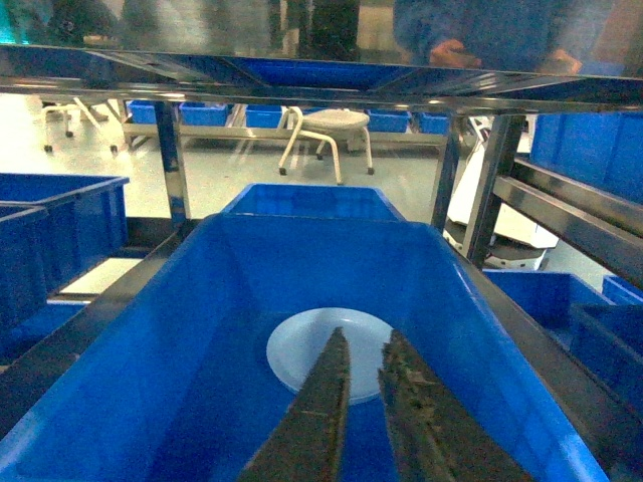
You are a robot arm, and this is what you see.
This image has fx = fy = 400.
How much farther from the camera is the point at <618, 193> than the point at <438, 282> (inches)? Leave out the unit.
7.7
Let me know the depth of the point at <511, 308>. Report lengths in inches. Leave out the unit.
24.6
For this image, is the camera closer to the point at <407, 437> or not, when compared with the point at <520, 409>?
yep
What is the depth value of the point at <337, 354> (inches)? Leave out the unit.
3.4
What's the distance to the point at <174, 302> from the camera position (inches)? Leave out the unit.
16.9
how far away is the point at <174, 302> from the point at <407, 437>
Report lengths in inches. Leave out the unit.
15.5
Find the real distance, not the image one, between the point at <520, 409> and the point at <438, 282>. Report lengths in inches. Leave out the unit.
9.1
